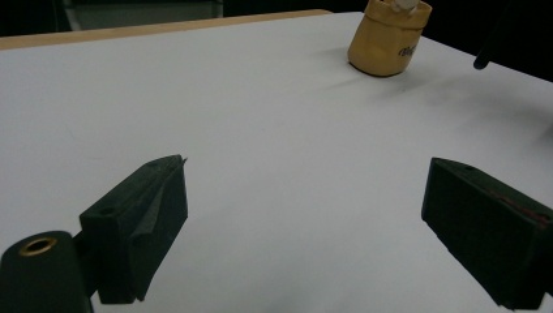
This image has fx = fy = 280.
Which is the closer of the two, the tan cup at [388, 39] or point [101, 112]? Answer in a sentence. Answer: Between the tan cup at [388, 39] and point [101, 112], the one that comes first in depth is point [101, 112].
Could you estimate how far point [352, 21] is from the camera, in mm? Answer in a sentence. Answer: The z-distance from the camera to point [352, 21] is 543 millimetres.
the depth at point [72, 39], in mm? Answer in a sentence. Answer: The z-distance from the camera to point [72, 39] is 373 millimetres.
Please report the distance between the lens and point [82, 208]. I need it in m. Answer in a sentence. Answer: From the viewpoint of this photo, point [82, 208] is 0.162 metres away.
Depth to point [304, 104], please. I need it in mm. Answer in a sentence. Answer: The depth of point [304, 104] is 282 millimetres.
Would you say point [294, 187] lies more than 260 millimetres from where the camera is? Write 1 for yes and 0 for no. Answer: 0
